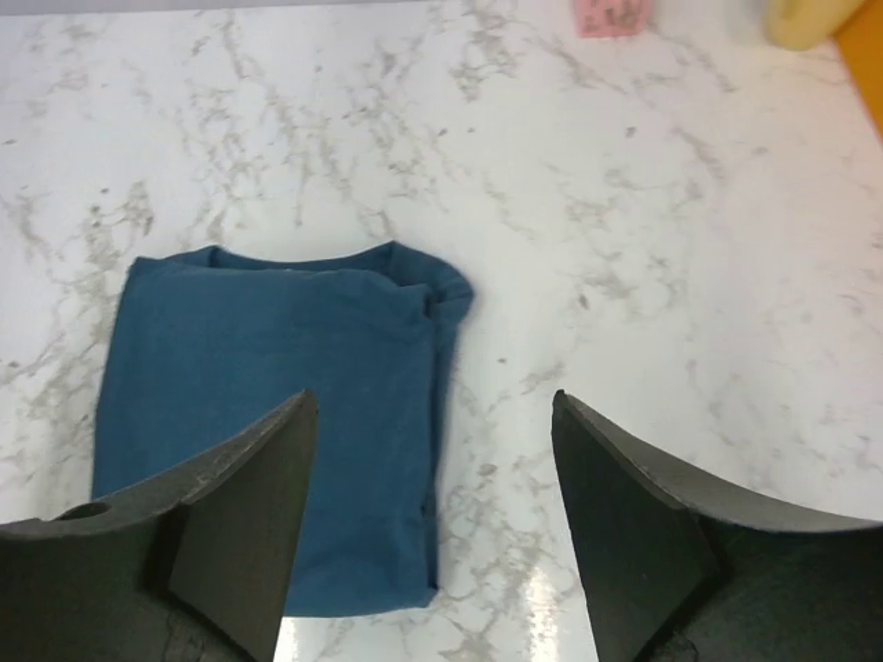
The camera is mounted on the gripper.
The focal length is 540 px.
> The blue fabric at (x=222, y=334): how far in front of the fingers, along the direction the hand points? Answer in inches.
Around 6.8 inches to go.
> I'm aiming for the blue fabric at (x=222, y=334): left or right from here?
I'm going with left.
